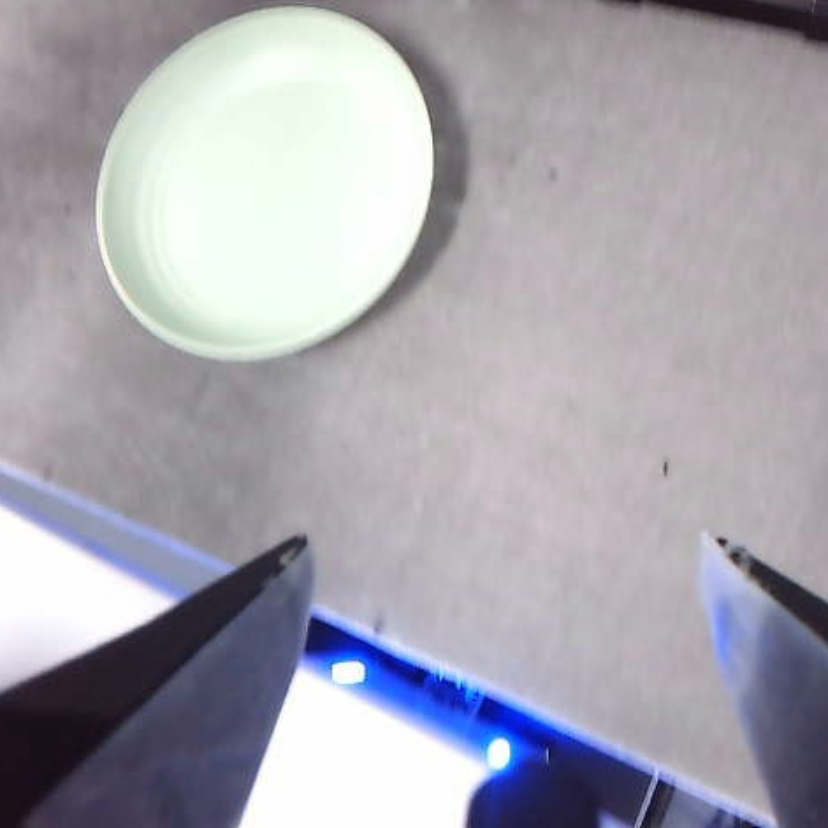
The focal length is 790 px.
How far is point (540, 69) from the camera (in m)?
0.43
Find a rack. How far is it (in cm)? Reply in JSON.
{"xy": [827, 11], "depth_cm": 38.4}
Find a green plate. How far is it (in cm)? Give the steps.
Location: (264, 180)
Edge pixels: (122, 301), (411, 69)
Apparent size = sqrt((411 - 122)^2 + (301 - 69)^2) = 371 px
Actual size: about 20.2 cm
Distance = focal length * actual size / apparent size = 790 * 20.2 / 371 = 43.0 cm
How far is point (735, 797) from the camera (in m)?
0.35
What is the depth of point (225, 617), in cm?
9.7
